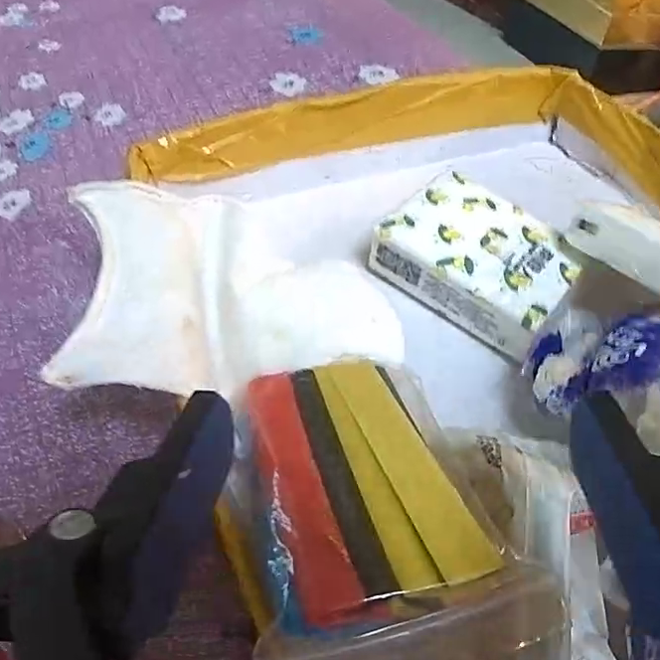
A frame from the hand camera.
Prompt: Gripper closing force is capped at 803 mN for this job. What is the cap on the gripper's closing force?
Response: 803 mN

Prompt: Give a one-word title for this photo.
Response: Assortment

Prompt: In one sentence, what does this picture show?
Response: A gripper reaches over a shallow open box with a white lining, which holds a white cloth item, a patterned pack and plastic-wrapped goods, on a purple flowered fabric.

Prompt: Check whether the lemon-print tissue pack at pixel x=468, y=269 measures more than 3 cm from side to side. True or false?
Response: True

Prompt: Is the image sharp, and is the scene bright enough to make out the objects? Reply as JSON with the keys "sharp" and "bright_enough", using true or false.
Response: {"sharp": false, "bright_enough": true}

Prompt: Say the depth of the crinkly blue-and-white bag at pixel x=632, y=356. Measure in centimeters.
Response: Approximately 19.1 cm

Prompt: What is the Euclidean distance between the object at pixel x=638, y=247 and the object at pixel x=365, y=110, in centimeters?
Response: Approximately 13.3 cm

